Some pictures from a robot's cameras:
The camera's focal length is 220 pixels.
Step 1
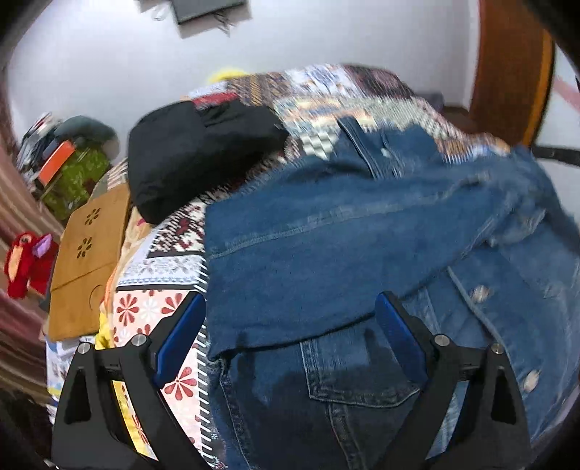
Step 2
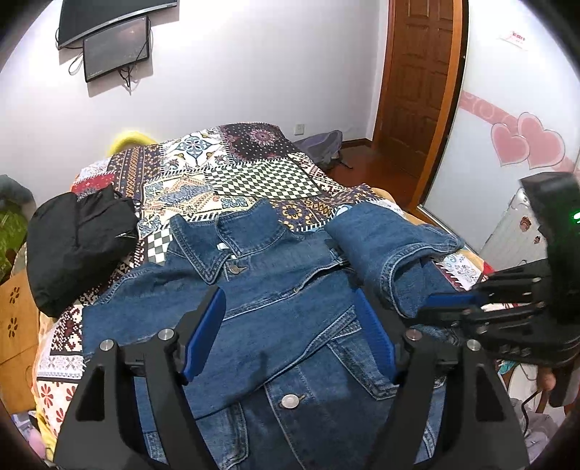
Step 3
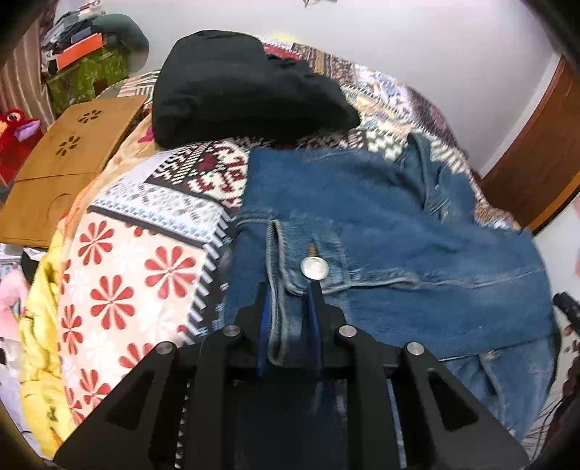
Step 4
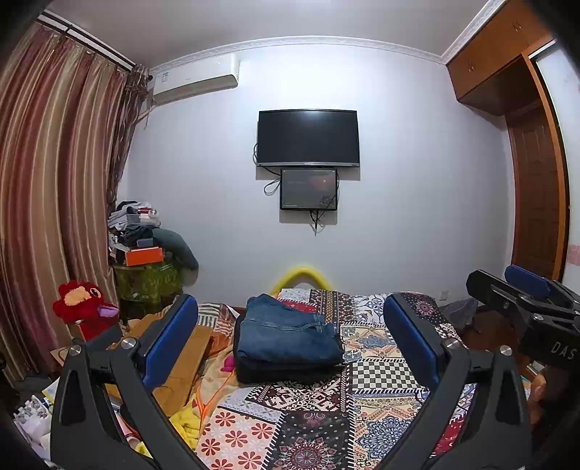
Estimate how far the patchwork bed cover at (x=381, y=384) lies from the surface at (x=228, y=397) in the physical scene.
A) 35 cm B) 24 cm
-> A
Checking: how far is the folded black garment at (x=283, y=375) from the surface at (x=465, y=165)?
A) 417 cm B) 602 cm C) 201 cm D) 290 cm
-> C
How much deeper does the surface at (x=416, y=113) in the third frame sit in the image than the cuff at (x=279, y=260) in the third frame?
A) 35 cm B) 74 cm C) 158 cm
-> A
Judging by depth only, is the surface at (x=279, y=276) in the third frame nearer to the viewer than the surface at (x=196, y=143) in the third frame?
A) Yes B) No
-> A
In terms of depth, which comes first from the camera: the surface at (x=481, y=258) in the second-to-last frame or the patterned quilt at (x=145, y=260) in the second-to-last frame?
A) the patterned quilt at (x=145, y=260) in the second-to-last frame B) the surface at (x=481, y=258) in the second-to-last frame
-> A
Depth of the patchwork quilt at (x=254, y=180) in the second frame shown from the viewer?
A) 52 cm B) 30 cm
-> A
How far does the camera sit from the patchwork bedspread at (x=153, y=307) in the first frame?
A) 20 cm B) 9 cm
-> A
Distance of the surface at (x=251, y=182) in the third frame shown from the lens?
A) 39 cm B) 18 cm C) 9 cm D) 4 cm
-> B
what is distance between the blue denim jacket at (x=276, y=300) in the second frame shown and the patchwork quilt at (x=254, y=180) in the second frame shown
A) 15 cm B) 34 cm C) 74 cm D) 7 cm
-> B
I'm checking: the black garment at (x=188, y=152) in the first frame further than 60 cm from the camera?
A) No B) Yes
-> A
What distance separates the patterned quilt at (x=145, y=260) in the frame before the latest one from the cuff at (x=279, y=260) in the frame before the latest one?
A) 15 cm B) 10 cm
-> B
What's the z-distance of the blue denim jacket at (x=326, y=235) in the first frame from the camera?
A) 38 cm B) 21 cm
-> B
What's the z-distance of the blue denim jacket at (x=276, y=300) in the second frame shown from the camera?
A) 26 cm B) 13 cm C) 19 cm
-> A
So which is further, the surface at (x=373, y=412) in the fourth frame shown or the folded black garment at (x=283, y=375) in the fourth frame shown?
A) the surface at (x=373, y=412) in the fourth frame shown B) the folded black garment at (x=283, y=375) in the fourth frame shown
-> B
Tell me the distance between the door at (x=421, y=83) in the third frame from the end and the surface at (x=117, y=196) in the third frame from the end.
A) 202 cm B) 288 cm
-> A
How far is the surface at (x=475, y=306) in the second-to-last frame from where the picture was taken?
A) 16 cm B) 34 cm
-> A
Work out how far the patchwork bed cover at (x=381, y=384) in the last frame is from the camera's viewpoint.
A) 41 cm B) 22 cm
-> A
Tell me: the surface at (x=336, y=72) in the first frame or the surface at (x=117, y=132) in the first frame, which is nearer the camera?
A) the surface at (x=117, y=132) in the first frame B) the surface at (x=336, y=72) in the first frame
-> B
